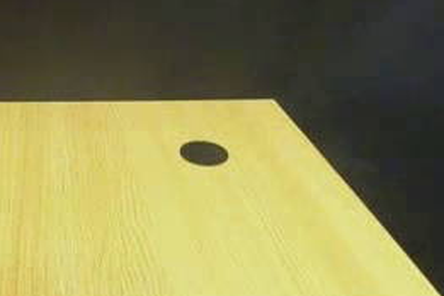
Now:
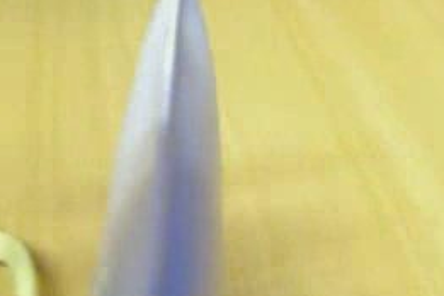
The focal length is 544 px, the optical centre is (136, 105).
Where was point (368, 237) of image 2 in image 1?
out of view
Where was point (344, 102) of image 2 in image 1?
[30, 256]
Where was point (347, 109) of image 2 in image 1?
[29, 263]
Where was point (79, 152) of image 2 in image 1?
out of view
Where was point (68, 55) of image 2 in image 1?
out of view
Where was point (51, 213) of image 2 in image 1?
out of view
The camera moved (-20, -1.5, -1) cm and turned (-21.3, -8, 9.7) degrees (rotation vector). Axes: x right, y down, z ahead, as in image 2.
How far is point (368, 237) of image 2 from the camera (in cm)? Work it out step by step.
Same point in image 1: out of view, so can't triangulate
Depth by eye ≈ 36.9 cm
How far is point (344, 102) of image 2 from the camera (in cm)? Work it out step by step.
Same point in image 1: (30, 256)
Lens distortion: too large to triangulate
Depth by eye ≈ 46.4 cm
